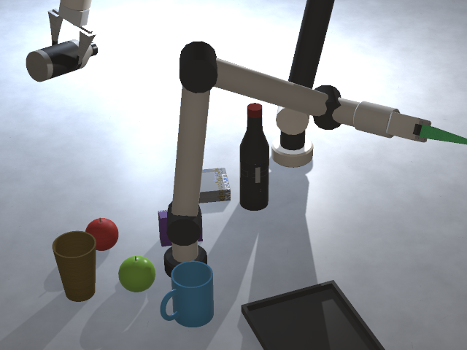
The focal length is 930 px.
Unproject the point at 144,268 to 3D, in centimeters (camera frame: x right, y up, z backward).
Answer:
(-16.1, -17.0, -168.6)

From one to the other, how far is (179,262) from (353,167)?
1.706 ft

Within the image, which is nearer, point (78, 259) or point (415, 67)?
point (78, 259)

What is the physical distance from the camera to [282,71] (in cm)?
242.9

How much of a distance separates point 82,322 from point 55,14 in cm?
70.0

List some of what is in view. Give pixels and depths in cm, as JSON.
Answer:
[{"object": "box", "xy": [214, 186], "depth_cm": 194.9}]

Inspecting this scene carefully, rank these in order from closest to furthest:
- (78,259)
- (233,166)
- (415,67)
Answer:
(78,259) → (233,166) → (415,67)

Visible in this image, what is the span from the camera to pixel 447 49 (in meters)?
2.531

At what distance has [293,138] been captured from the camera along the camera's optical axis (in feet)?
6.668

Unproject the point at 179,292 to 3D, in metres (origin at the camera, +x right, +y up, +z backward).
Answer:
(-0.094, -0.203, -1.603)

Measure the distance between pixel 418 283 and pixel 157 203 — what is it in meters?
0.564

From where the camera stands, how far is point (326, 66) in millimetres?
2451

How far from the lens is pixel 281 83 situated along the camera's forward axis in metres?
1.654

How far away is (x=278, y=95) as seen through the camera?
5.416ft

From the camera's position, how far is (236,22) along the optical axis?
2677mm

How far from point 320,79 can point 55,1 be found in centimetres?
91.6

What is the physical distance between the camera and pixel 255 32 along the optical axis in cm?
262.5

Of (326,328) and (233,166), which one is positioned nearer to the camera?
(326,328)
